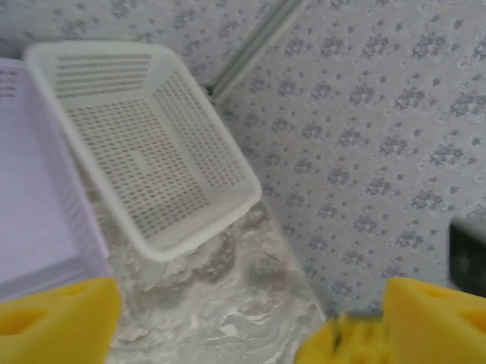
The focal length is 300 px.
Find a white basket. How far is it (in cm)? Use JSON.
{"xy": [175, 178], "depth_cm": 56.7}
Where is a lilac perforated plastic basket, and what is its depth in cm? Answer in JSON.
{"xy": [53, 246], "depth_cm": 39.8}
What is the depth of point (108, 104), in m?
0.545
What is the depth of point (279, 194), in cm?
75.4
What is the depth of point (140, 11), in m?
0.484
